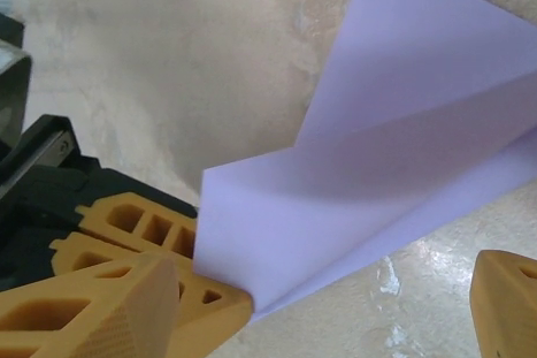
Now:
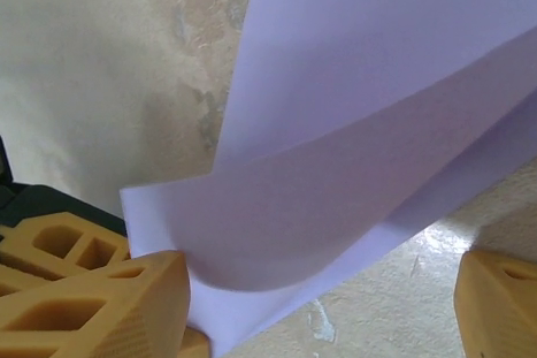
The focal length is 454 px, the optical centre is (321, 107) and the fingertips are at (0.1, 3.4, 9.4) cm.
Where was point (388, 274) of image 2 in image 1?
[454, 233]
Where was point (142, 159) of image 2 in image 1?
[246, 130]
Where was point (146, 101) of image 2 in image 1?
[258, 80]
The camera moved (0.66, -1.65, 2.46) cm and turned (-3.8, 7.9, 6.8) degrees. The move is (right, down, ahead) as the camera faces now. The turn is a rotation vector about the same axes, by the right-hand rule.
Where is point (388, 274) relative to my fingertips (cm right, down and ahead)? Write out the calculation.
Match in image 1: (454, 233)
Lens distortion: small
With the camera's turn undone = (454, 233) rotated by (3.8, -7.9, -6.8) degrees = (398, 186)
Shift in y = 186 - 274 = -88 px
Pixels from centre = 186 - 107 = 79 px
Depth = (focal length * move down - pixels from centre * move ahead) / shift = (454 * (-1.65) - 79 * 2.46) / (-88) = (-749.1 - 194.34) / (-88) = -943.44 / (-88) = 10.7 cm
Right of the camera = (x - centre x) * depth / focal length = (388 - 321) * 10.7 / 454 = 1.6 cm
Down from the camera = (y - centre y) * depth / focal length = (274 - 107) * 10.7 / 454 = 3.9 cm
From the fingertips = (right, down, depth) - fingertips = (1.6, 3.9, 10.7) - (0.1, 3.4, 9.4) = (1.5, 0.5, 1.3) cm
Between the fingers? maybe
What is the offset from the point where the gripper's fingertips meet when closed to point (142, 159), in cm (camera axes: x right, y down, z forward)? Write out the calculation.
Match in image 1: (246, 130)
Lens distortion: small
With the camera's turn undone = (246, 130) rotated by (3.8, -7.9, -6.8) degrees = (182, 113)
Shift in y = 113 - 159 = -46 px
Pixels from centre = 113 - 107 = 6 px
Depth = (focal length * move down - pixels from centre * move ahead) / shift = (454 * (-1.65) - 6 * 2.46) / (-46) = (-749.1 - 14.76) / (-46) = -763.86 / (-46) = 16.6 cm
Right of the camera = (x - centre x) * depth / focal length = (142 - 321) * 16.6 / 454 = -6.5 cm
Down from the camera = (y - centre y) * depth / focal length = (159 - 107) * 16.6 / 454 = 1.9 cm
From the fingertips = (right, down, depth) - fingertips = (-6.5, 1.9, 16.6) - (0.1, 3.4, 9.4) = (-6.6, -1.5, 7.2) cm
Between the fingers? no
